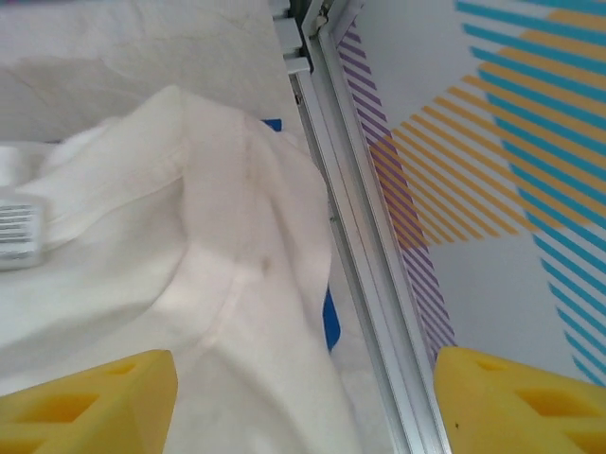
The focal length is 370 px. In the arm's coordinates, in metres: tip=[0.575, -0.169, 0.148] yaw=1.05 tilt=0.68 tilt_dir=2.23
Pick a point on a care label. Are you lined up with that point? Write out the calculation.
Care label: pixel (22, 212)
Spot straight below the gripper: (268, 344)
Error right in the image ≈ -0.088 m
Error up in the image ≈ 0.047 m
Image right, in the arm's axes = (cos(yaw), sin(yaw)) = (cos(1.05), sin(1.05)) = (0.498, 0.867)
Image up, in the arm's axes = (-sin(yaw), cos(yaw)) = (-0.867, 0.498)
Move = error right · image right + error up · image up = -0.088 · (0.498, 0.867) + 0.047 · (-0.867, 0.498) = (-0.085, -0.053) m
Goal = tip + move = (0.575, -0.169) + (-0.085, -0.053) = (0.490, -0.222) m
Length of the move = √((-0.085)² + (-0.053)²) = 0.100 m
Lined up (within 0.02 m)? 0.100 ≥ 0.02, so no
